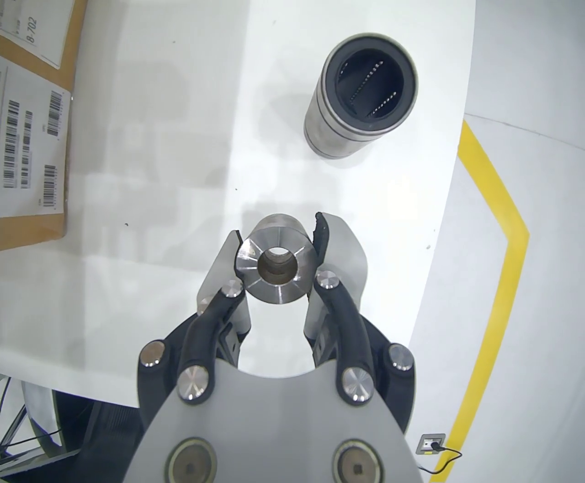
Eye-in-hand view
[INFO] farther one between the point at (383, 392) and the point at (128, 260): point at (128, 260)
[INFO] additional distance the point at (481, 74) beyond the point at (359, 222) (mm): 517
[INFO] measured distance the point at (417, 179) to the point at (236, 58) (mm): 176
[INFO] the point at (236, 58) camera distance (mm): 165
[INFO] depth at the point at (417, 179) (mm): 180
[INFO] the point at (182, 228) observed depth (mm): 184
